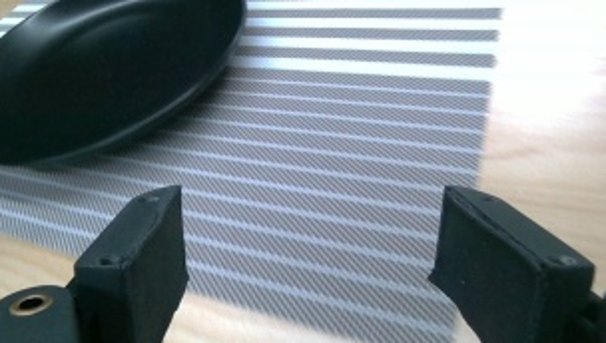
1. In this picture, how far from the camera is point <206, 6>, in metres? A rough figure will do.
About 0.32 metres.
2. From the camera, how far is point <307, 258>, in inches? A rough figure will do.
Roughly 8 inches from the viewpoint.
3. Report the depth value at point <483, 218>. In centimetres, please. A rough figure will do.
It's about 9 centimetres away.
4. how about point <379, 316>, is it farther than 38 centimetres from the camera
no
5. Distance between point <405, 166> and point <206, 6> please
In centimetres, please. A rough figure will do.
Approximately 20 centimetres.
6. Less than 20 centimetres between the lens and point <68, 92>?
no
